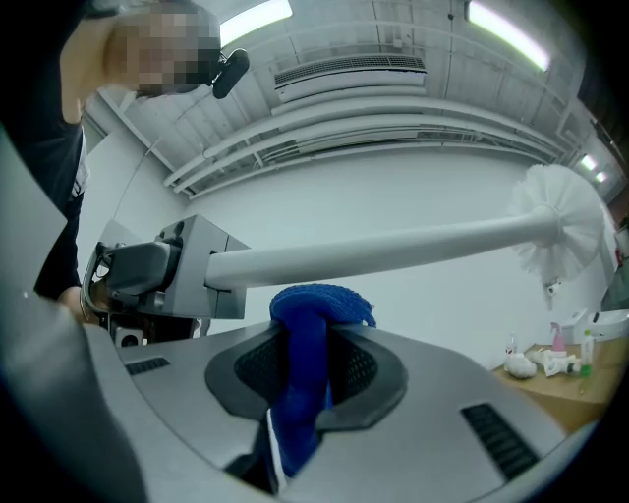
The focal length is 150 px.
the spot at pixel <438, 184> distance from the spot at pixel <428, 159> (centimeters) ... 35.4
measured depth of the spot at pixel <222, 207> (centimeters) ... 156.0
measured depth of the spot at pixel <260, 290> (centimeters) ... 99.0
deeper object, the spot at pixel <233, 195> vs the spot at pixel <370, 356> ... spot at pixel <233, 195>
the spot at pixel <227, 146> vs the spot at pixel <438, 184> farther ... spot at pixel <227, 146>
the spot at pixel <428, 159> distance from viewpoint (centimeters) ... 109.8
